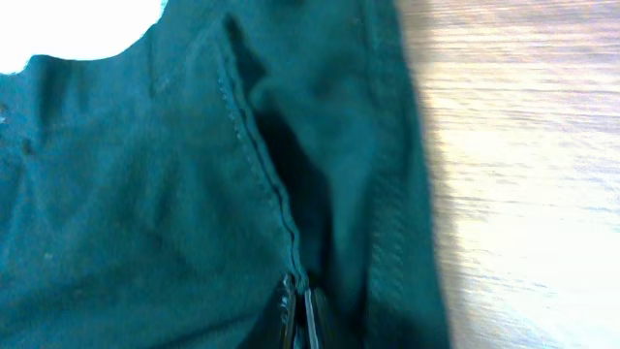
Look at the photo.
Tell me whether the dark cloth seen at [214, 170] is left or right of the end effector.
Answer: I'm going with left.
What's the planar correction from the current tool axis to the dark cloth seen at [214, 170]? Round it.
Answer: Move the gripper 4 centimetres left and 2 centimetres up.
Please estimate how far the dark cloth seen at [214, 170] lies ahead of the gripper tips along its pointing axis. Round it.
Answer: 4 centimetres forward.
